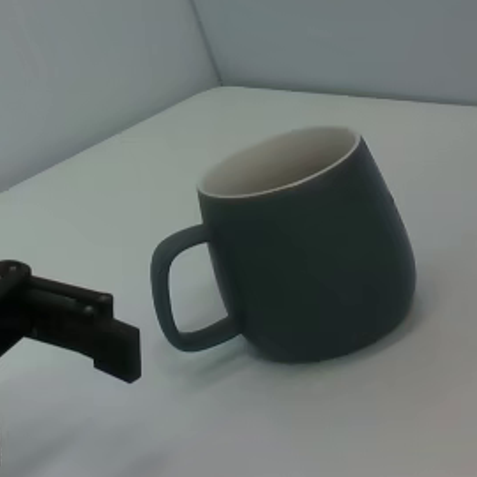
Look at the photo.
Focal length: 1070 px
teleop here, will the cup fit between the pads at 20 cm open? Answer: Yes
